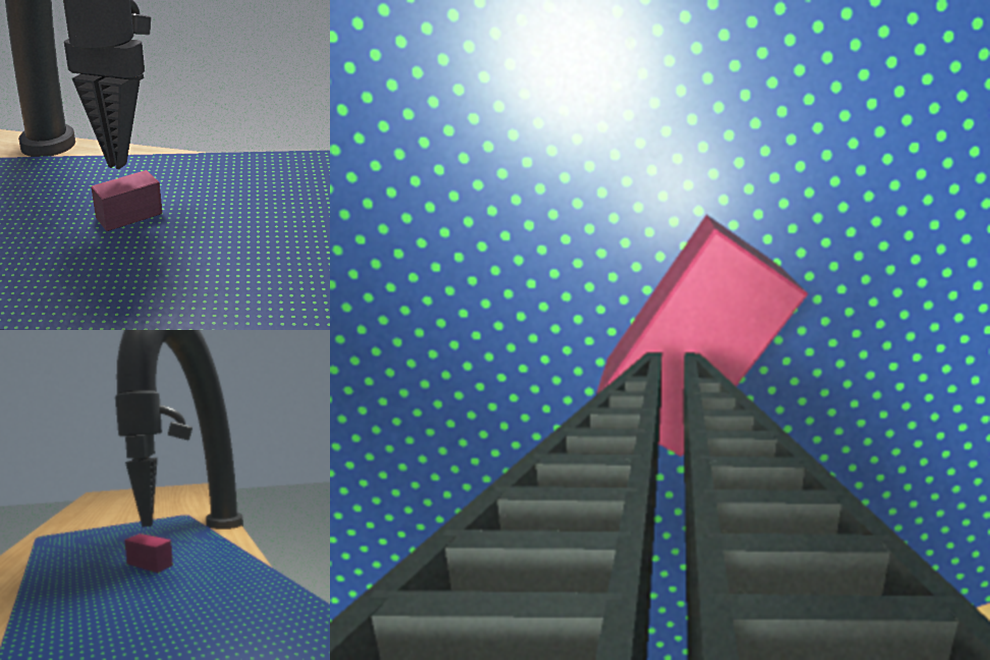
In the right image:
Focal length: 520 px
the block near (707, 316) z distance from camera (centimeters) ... 17.8
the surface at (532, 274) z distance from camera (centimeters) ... 22.4
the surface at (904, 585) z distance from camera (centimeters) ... 6.0
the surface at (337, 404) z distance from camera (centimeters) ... 24.6
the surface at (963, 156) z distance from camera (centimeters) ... 20.3
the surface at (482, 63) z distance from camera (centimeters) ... 19.8
